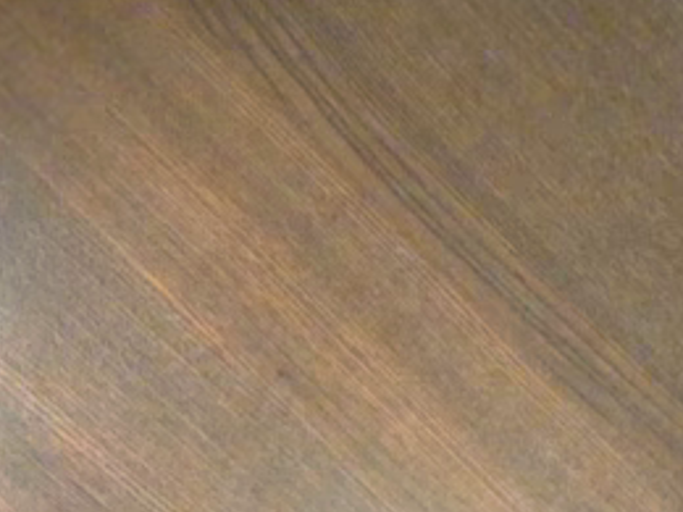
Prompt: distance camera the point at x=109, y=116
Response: Approx. 399mm.

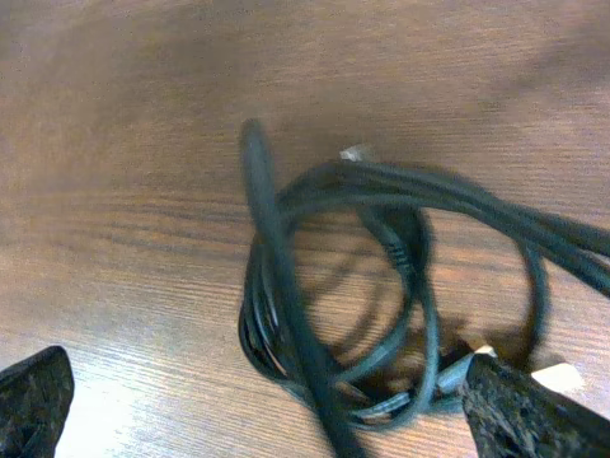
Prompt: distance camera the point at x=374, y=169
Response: Approx. 209mm.

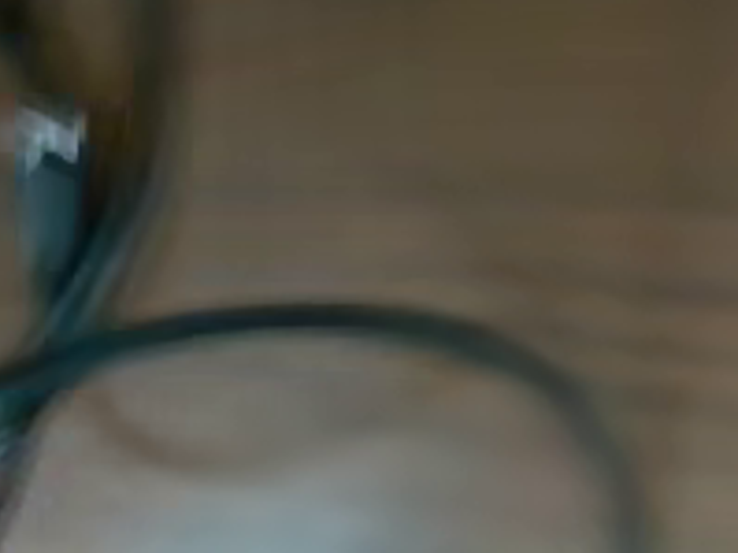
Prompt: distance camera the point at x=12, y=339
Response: Approx. 358mm.

